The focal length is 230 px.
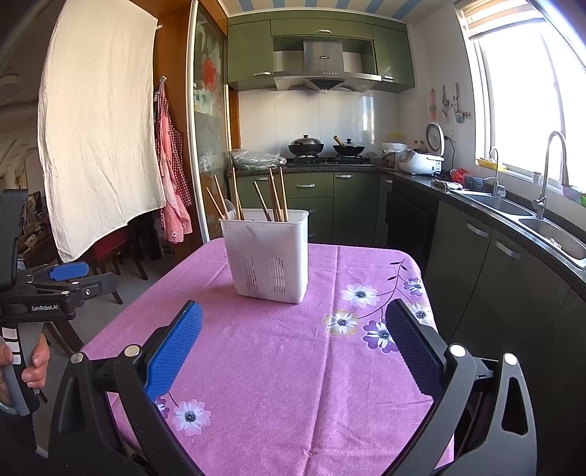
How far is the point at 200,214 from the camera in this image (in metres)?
1.318

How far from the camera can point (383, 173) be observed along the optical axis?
64.66 inches

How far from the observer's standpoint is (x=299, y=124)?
6.856ft

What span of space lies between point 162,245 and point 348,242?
186.8 cm

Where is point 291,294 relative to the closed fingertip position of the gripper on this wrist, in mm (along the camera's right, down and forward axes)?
(-1, 57, 263)

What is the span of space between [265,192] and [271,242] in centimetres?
156.8

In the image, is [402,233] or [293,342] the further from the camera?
[402,233]

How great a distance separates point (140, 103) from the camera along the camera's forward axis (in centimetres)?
95.9

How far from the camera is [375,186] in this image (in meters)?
1.799

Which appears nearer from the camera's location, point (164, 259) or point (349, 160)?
point (349, 160)

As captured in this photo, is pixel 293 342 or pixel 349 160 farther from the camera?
pixel 349 160

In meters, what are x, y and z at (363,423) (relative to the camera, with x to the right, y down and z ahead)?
(0.083, 0.209, 0.186)

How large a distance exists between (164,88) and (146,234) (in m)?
1.545

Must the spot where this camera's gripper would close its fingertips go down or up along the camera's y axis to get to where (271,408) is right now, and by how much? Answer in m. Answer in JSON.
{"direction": "down", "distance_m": 0.165}

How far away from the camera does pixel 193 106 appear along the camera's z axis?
1.145 m

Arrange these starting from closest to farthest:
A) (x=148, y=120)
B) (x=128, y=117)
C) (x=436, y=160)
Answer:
(x=128, y=117)
(x=148, y=120)
(x=436, y=160)

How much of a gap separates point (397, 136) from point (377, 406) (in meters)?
2.475

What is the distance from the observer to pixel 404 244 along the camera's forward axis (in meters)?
1.353

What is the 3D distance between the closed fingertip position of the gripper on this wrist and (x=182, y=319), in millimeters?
65

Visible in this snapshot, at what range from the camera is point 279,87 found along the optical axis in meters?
1.824

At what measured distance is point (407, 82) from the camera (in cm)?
151.0

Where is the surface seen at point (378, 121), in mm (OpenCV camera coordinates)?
(939, -1287, 2042)

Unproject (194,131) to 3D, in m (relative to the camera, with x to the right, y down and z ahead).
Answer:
(-0.568, -0.642, 1.126)

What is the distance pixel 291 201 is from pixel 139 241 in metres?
1.687

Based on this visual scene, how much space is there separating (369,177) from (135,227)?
219.1 centimetres

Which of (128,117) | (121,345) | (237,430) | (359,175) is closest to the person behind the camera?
(237,430)

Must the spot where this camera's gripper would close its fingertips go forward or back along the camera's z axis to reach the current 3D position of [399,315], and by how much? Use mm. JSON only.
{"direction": "back", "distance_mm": 38}
